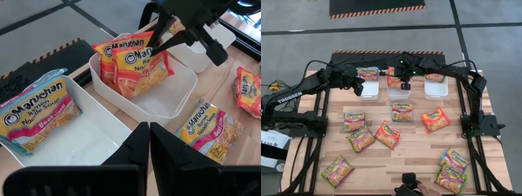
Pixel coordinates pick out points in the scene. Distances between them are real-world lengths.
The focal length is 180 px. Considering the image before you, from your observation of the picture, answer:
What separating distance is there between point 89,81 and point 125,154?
13.98 inches

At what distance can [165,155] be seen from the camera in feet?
0.231

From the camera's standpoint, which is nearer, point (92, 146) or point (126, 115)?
point (92, 146)

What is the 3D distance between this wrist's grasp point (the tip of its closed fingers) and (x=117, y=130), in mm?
200

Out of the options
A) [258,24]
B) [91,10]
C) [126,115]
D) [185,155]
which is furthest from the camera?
[258,24]

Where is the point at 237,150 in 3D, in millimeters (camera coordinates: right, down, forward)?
(236, 116, 381)

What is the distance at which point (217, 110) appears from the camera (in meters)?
0.389

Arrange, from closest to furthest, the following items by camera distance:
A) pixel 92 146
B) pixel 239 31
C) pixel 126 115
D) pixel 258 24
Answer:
pixel 92 146
pixel 126 115
pixel 239 31
pixel 258 24

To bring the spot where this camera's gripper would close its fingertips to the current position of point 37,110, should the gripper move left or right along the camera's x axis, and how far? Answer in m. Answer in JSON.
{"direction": "left", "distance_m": 0.151}

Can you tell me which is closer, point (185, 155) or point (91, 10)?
point (185, 155)

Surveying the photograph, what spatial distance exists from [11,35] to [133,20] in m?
1.156

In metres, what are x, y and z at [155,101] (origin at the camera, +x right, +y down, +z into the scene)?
(0.058, 0.010, 0.406)

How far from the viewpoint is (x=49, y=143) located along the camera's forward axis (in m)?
0.315

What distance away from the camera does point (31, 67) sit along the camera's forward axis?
714 millimetres

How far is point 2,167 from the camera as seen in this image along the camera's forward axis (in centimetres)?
28.4

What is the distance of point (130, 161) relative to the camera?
0.061m

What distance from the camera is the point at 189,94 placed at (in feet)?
1.118

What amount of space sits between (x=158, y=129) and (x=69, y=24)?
183.1cm

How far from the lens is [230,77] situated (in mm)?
506

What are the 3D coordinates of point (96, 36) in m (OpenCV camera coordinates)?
(-0.318, -0.573, 1.658)

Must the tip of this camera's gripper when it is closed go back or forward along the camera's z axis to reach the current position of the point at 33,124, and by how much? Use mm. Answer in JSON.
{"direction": "forward", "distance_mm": 158}

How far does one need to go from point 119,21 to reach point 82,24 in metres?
0.386

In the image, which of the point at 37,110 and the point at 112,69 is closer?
the point at 37,110

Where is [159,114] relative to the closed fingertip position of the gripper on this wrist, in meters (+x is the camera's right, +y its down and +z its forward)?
(0.052, 0.017, 0.281)

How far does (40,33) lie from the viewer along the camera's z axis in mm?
1540

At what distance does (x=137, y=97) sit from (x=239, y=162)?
0.849 ft
